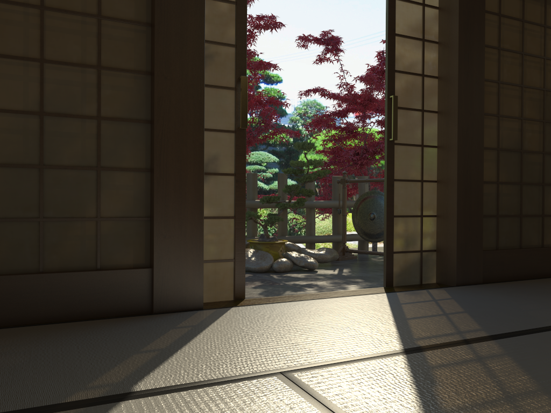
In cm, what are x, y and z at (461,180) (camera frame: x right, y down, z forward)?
(128, -18, 328)

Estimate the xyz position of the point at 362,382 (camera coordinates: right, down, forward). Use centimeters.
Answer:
(27, 55, 148)

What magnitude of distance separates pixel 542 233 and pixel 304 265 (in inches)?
80.4

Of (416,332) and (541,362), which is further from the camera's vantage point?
(416,332)

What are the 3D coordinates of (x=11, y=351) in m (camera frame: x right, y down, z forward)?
(-0.98, 0.54, 1.76)

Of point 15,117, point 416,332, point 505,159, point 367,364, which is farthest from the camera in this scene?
point 505,159

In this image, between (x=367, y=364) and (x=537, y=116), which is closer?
(x=367, y=364)

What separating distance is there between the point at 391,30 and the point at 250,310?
2.11 m

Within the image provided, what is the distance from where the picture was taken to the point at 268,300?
2.76m

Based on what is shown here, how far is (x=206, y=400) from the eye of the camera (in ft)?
4.39

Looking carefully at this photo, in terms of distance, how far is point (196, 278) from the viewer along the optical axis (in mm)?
2487

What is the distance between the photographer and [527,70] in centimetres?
369

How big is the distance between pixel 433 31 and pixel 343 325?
2.34 meters

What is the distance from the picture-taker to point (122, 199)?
2.41 m

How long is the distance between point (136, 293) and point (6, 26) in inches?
54.7

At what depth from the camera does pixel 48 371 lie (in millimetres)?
1559

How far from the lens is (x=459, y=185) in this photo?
10.7 ft

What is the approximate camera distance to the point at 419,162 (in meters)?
3.38

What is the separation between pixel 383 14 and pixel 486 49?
23.1 feet

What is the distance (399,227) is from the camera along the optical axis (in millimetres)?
3311

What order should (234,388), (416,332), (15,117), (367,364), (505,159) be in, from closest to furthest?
(234,388)
(367,364)
(416,332)
(15,117)
(505,159)

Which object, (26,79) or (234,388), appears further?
(26,79)

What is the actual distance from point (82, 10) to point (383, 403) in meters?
2.19
